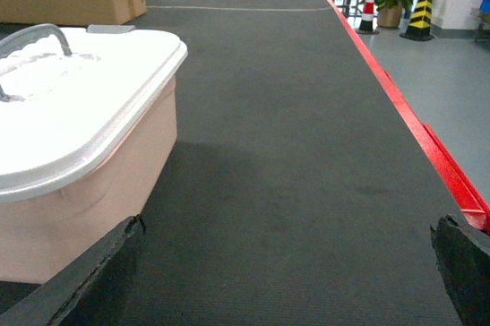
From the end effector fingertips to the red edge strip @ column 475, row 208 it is 43.7 cm.
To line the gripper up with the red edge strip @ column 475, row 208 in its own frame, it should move 26.1 cm to the right and 22.1 cm down.
